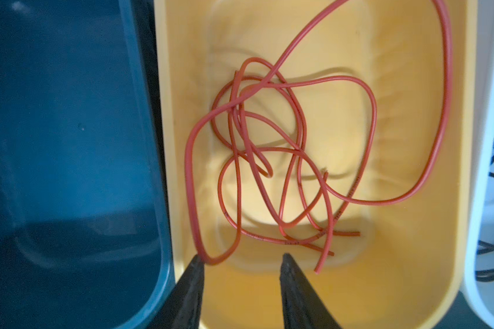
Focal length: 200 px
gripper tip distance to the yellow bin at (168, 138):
2.8 in
